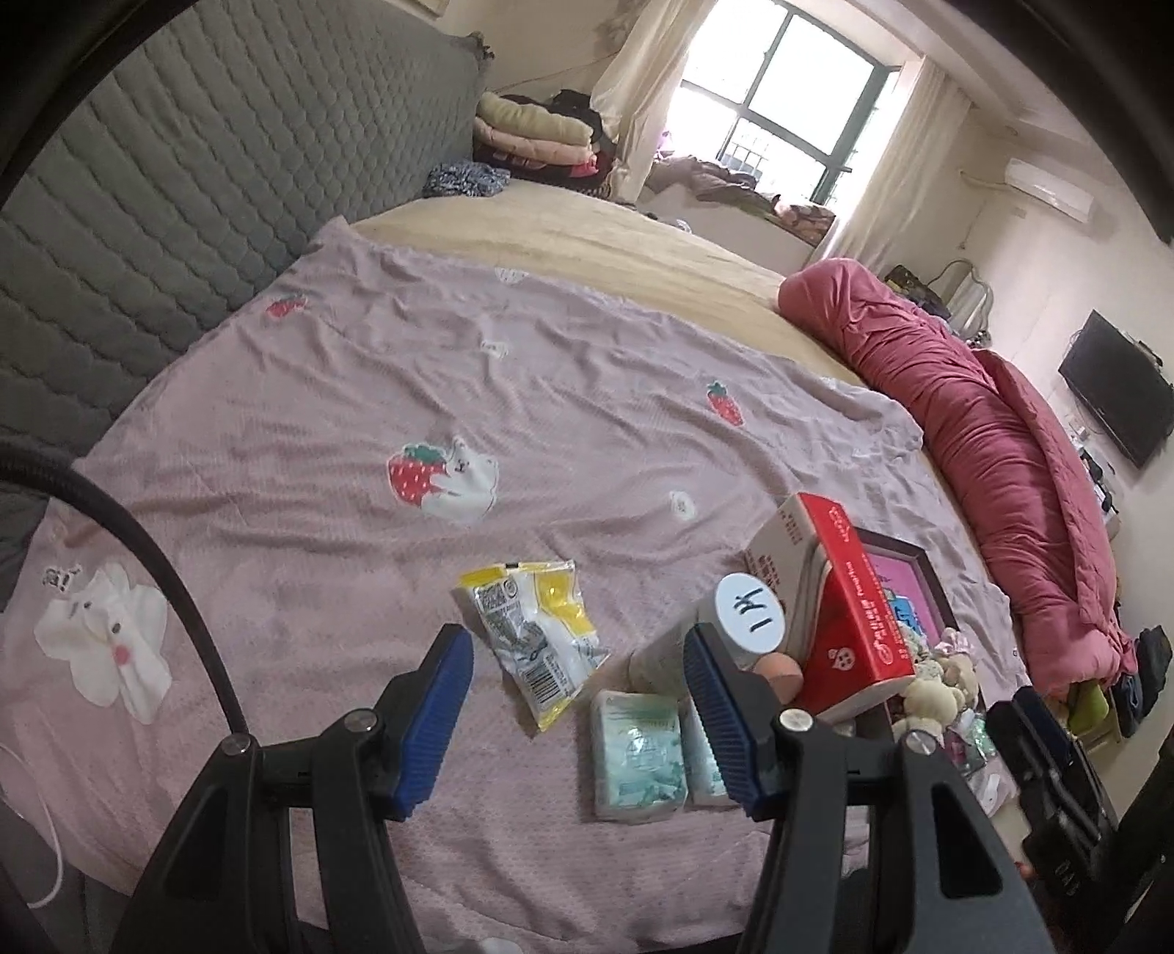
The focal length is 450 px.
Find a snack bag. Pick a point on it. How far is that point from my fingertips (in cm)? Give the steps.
Where the fingertips would meet: pixel (580, 628), depth ≈ 13.1 cm
Snack bag: pixel (544, 641), depth ≈ 25.8 cm
Ahead = object depth − fingertip depth = 25.8 − 13.1 = 12.7 cm
Right of the fingertips ≈ -2.2 cm
Down from the fingertips ≈ 4.2 cm
Straight-line distance = √(ahead² + right² + down²) = √(12.7² + (-2.2)² + 4.2²) = 13.6 cm
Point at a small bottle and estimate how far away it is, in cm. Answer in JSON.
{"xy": [743, 610], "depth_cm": 22.4}
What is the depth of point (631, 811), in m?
0.206
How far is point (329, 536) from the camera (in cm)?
27.2
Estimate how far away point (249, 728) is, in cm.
17.4
